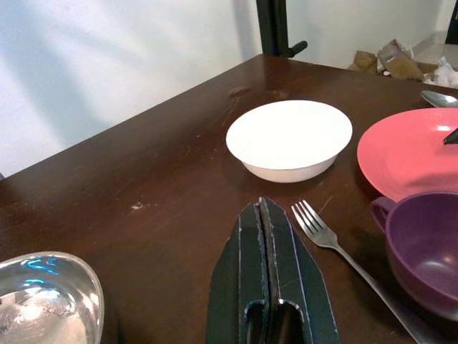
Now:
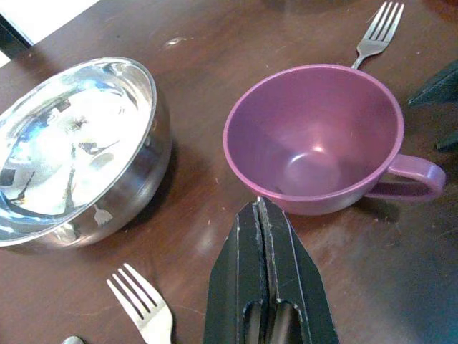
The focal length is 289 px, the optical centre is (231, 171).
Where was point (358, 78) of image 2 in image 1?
hidden
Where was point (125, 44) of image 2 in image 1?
[89, 200]
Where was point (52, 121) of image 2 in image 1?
out of view
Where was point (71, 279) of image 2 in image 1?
out of view
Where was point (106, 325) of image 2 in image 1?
out of view
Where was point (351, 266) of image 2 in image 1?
out of view
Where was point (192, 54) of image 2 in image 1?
[154, 224]
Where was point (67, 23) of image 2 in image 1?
[36, 165]
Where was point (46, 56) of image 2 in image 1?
[4, 202]
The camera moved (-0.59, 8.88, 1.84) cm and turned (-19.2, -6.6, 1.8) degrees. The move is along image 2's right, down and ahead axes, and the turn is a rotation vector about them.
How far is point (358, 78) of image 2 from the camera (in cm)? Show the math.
In image 1: hidden, so can't triangulate
Depth by eye ≈ 18.3 cm
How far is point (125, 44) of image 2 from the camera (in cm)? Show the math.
In image 1: (89, 200)
Lens distortion: small
Corrected for the turn = (89, 200) rotated by (19.2, 6.6, -1.8) degrees = (126, 107)
Disparity in y = 107 - 44 = 63 px
Pixels from centre = 107 - 171 = -64 px
Depth = (focal length * move down - pixels from centre * move ahead) / disparity = (289 * 8.88 - (-64) * 1.84) / 63 = (2566.32 - (-117.76)) / 63 = 2684.08 / 63 = 42.6 cm
